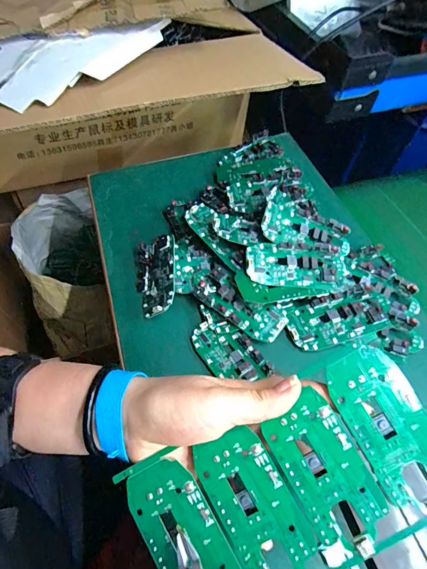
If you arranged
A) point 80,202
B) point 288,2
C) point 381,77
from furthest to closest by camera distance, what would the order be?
point 80,202 → point 288,2 → point 381,77

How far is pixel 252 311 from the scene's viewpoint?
36.2cm

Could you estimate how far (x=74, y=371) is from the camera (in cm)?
24.7

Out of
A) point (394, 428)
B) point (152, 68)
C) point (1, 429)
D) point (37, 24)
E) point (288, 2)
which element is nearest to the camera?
point (1, 429)

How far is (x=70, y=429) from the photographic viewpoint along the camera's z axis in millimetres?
236

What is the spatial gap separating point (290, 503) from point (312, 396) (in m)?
0.065

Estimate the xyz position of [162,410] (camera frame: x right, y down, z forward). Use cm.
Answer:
(-3.3, 7.4, 21.2)

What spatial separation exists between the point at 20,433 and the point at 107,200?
297 millimetres

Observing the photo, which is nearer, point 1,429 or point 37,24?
point 1,429

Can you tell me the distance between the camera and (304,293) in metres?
0.367

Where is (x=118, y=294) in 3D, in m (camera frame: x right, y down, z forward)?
(-0.104, 0.010, 0.369)

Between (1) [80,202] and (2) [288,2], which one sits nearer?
(2) [288,2]

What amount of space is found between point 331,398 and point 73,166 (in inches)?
22.05

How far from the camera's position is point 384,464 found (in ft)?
0.778

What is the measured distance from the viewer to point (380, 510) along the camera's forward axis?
0.234m

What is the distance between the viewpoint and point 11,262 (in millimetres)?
826

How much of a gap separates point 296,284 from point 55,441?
0.827 feet

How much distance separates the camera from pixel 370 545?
231 millimetres

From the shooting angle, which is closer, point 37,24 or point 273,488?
point 273,488

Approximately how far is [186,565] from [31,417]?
0.434ft

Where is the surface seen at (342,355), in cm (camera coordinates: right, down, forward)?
(7.8, 4.4, 24.2)

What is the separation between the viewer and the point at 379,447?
9.38 inches

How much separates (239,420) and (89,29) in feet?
1.521
